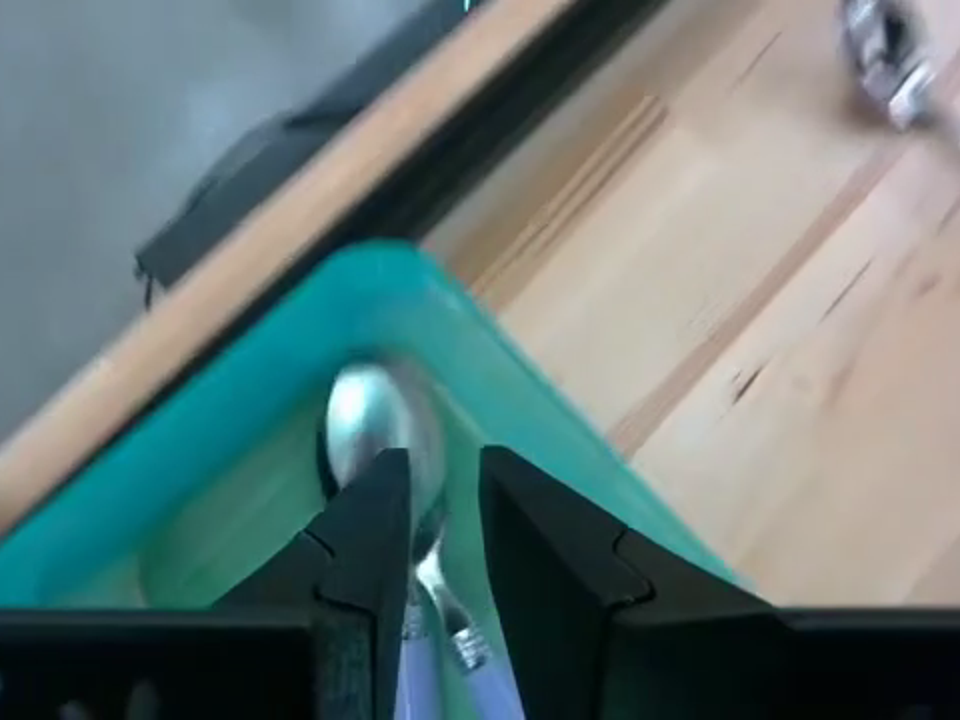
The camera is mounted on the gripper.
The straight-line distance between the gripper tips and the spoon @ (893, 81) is 22.4 cm.
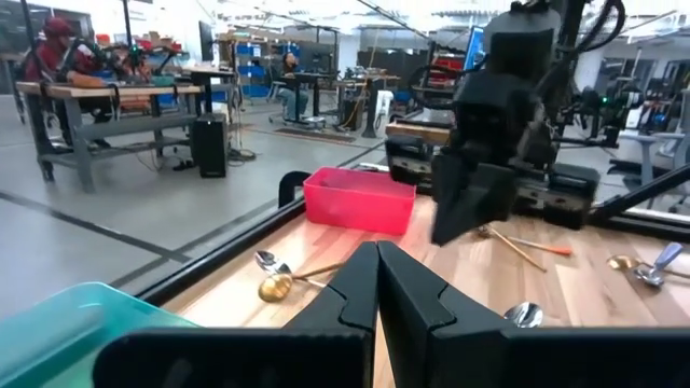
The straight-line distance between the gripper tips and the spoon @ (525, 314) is 33.7 cm.
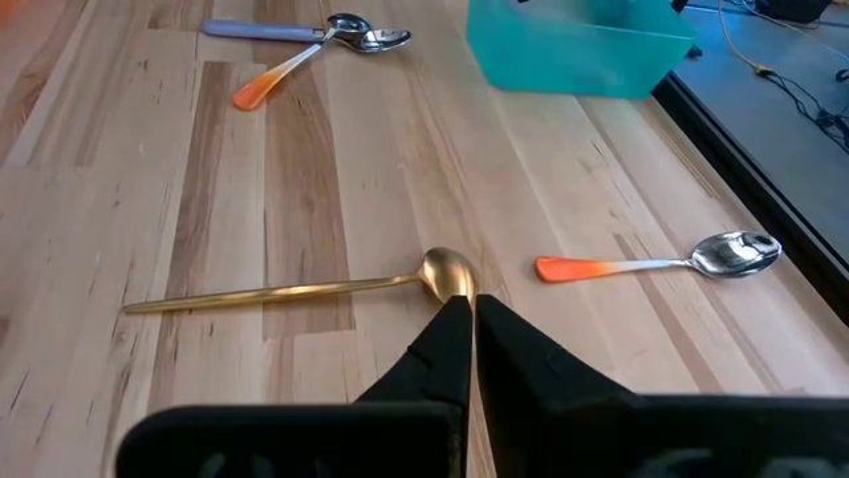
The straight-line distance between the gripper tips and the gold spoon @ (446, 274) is 12.7 cm.
